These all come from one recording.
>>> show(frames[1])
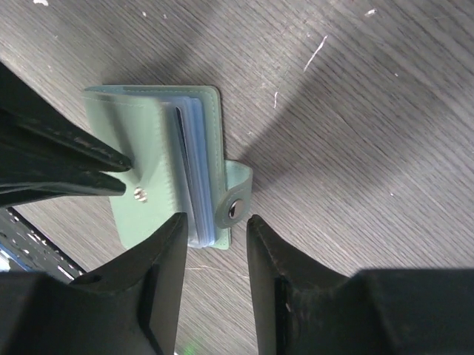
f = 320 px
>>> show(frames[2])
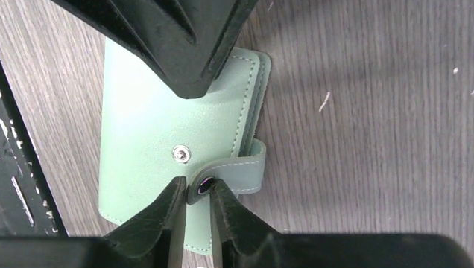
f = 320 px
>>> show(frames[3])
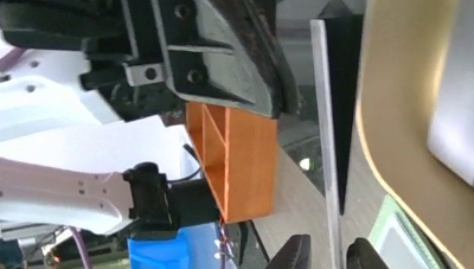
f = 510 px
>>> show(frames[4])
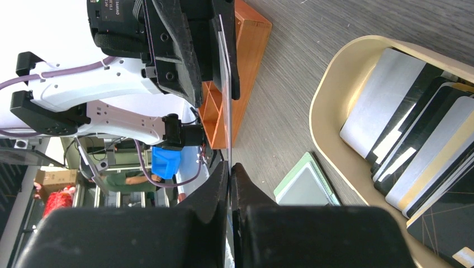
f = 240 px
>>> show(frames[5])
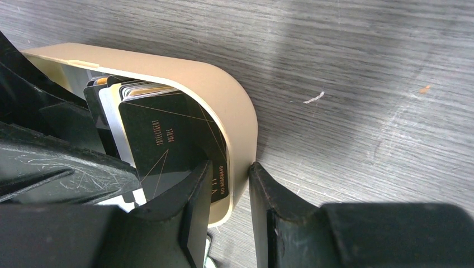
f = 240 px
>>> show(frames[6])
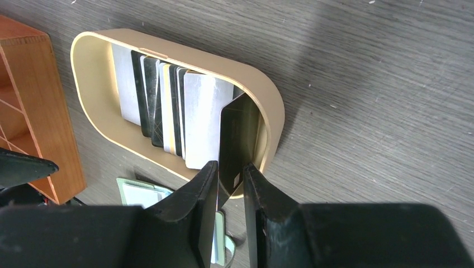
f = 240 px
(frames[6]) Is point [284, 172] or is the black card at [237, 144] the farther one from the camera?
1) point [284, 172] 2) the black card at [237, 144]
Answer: 1
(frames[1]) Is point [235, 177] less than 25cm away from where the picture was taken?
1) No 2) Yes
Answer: 2
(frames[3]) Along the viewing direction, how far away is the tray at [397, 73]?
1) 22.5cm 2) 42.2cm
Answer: 1
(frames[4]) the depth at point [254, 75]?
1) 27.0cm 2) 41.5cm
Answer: 2
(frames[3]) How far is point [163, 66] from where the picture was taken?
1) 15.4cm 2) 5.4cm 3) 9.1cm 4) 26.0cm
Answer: 4
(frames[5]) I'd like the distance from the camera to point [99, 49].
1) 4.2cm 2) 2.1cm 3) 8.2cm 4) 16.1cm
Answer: 4
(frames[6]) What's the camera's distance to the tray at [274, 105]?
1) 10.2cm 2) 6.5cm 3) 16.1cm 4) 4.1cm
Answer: 3
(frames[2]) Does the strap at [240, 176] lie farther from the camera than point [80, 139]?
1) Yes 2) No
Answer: 2
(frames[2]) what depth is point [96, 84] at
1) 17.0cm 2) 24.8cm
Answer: 1
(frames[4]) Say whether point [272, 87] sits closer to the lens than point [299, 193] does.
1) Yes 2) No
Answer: 2
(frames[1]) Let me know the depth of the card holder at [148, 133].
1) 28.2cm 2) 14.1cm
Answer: 2
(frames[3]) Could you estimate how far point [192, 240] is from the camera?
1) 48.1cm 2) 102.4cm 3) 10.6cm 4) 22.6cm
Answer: 2
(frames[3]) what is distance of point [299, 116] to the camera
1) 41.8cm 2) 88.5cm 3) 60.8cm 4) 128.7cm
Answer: 1
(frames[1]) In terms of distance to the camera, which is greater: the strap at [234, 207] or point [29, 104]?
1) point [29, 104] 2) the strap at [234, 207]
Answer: 2
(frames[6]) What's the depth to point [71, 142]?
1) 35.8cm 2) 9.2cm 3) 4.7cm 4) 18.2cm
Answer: 1
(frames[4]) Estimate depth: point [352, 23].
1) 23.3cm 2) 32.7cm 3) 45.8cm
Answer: 1
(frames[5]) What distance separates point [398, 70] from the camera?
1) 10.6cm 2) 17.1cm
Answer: 1
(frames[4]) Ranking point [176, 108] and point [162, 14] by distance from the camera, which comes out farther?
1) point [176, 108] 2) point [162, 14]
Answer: 1
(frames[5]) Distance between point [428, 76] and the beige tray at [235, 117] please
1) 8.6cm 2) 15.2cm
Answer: 1
